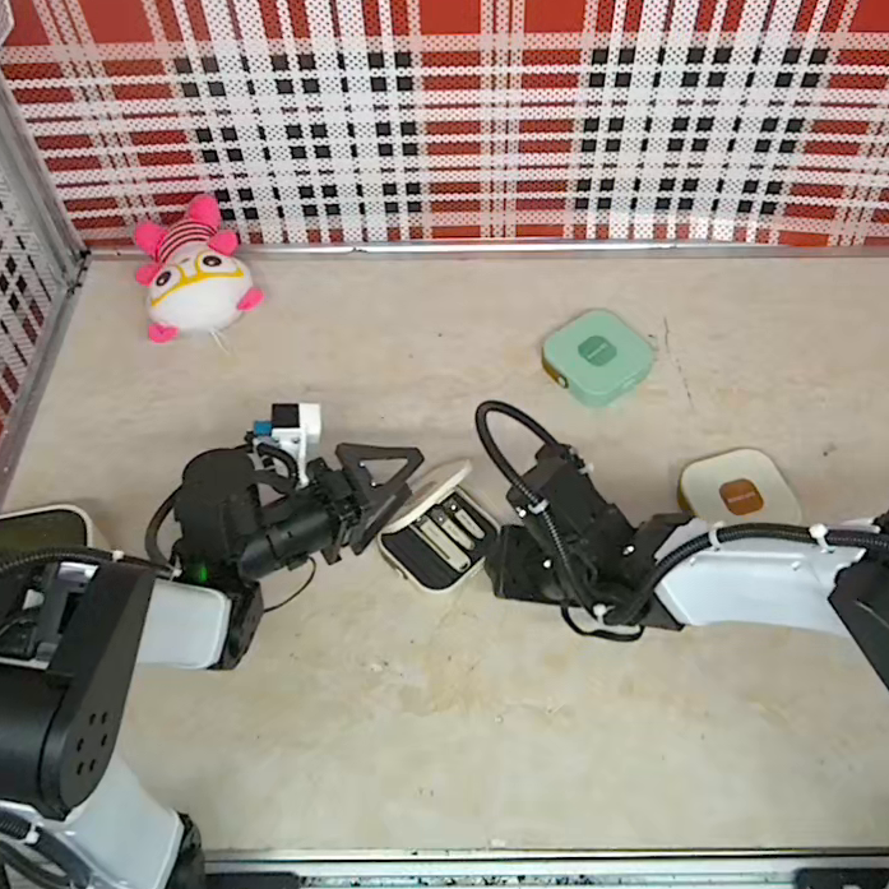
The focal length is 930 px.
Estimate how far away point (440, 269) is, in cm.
123.2
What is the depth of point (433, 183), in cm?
122.3
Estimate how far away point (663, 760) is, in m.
0.836
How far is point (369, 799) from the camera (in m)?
0.820
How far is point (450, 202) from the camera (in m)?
1.247
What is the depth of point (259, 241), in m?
1.287
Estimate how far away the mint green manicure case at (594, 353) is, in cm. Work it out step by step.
Edges: (558, 316), (631, 390)
Physical size ≈ 12.9 cm
Apparent size = √((631 − 558)² + (390 − 316)²) = 104 px
Depth = focal length × physical size ÷ apparent size = 930 × 12.9 ÷ 104 = 115.4 cm
